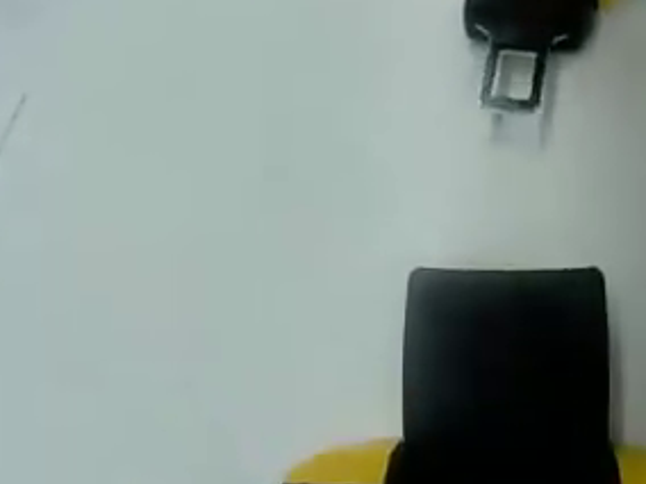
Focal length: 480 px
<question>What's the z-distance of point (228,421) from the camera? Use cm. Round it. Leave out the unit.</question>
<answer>15</answer>
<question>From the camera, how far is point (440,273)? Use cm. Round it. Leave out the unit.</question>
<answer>11</answer>
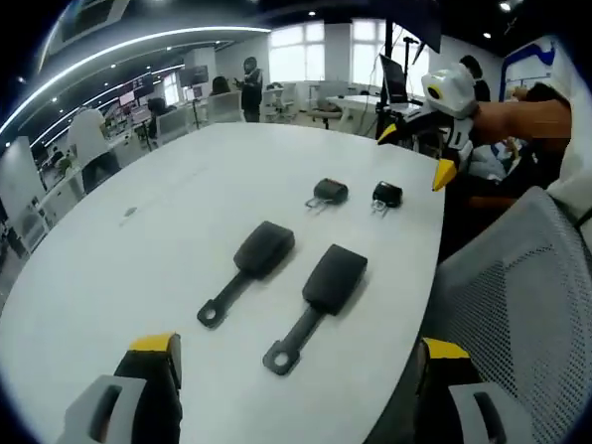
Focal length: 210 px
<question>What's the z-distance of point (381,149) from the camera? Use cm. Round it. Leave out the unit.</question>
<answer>58</answer>
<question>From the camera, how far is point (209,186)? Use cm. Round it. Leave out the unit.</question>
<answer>42</answer>
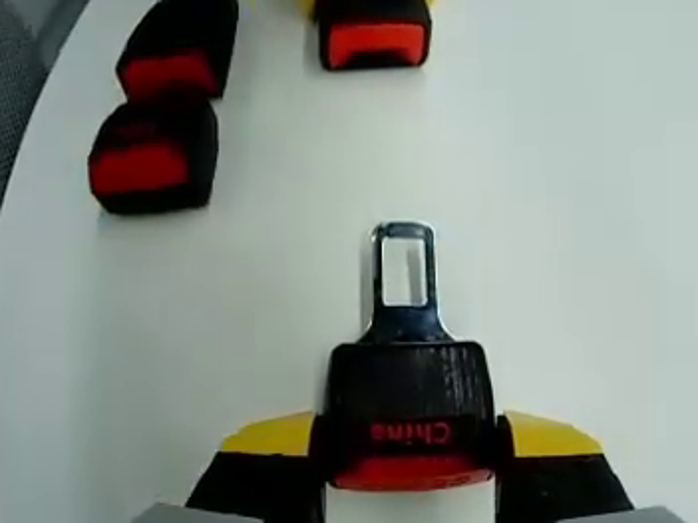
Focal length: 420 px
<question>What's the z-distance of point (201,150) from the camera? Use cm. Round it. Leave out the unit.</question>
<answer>15</answer>
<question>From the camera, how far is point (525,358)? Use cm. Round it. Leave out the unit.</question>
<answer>14</answer>
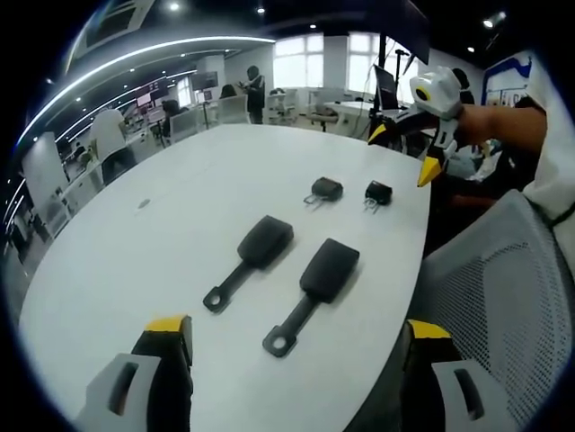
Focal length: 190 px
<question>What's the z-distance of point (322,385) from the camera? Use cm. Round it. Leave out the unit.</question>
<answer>14</answer>
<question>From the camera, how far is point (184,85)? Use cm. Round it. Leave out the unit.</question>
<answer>276</answer>
